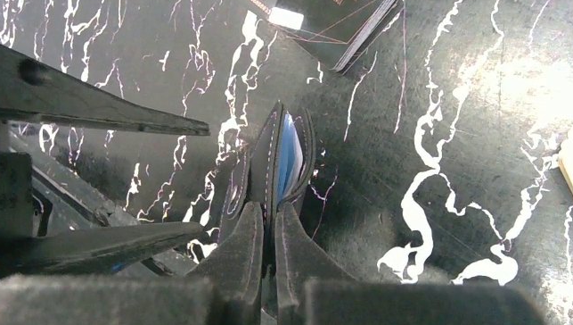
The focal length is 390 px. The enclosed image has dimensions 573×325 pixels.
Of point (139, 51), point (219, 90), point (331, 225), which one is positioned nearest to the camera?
point (331, 225)

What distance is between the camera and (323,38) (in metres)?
0.220

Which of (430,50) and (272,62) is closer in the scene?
(430,50)

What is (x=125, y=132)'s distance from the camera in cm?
32.5

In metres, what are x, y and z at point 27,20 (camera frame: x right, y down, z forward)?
(-0.270, -0.147, 0.390)

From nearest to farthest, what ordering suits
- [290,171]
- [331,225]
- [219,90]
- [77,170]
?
1. [290,171]
2. [331,225]
3. [219,90]
4. [77,170]

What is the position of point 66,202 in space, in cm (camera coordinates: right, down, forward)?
(-21.7, 3.9, 37.2)

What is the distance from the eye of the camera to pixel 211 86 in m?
0.280

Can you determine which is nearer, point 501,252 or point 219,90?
point 501,252

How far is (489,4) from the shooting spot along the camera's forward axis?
196mm

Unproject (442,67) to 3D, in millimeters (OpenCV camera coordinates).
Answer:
(83, -51, 207)

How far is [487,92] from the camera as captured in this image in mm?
198

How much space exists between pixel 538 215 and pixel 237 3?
22.2cm

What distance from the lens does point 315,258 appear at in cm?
9.0

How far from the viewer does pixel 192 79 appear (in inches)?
11.32

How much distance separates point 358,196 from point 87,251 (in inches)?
5.86

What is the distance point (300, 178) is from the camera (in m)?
0.155

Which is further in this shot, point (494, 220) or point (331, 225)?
point (331, 225)

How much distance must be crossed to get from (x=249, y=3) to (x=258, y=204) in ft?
0.509

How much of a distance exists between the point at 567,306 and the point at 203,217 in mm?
222

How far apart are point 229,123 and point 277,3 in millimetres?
87

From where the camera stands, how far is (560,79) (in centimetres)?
18.4
